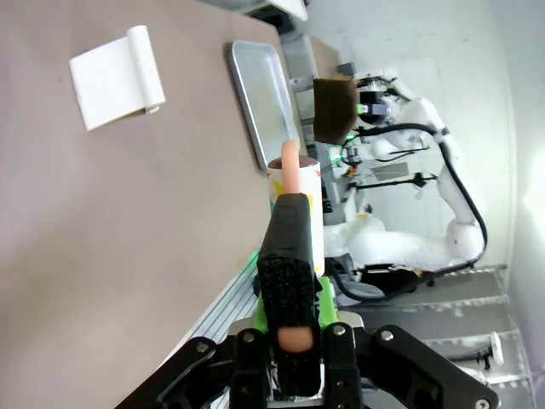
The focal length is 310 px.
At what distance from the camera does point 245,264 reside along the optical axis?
0.686 meters

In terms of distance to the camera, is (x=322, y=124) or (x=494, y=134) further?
(x=494, y=134)

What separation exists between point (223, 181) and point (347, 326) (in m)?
0.551

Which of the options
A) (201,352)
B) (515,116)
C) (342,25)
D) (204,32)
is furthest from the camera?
(342,25)

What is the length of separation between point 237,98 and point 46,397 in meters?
0.704

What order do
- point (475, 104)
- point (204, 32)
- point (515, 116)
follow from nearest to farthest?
1. point (204, 32)
2. point (515, 116)
3. point (475, 104)

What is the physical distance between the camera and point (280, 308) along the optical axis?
10.7 centimetres

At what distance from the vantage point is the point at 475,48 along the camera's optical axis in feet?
9.480

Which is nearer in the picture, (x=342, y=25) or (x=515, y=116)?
(x=515, y=116)

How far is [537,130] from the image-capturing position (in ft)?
7.552

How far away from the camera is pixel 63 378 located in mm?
270

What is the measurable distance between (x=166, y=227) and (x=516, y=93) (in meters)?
4.005

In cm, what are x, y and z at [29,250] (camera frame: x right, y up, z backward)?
(-27.3, -3.3, -25.8)

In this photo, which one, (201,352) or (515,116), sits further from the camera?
(515,116)

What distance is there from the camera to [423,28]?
122.33 inches

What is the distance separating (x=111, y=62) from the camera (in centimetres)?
31.6

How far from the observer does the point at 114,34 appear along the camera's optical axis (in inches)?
14.30

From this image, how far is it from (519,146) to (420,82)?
1.542 meters

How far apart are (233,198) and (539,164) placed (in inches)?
133.90

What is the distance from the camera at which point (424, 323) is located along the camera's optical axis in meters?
3.426

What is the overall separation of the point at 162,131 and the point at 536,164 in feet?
11.922

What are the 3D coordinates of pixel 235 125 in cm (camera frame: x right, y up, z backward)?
(-10.0, 22.1, -68.8)

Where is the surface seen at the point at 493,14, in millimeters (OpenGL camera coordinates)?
(2684, 2568, -2519)
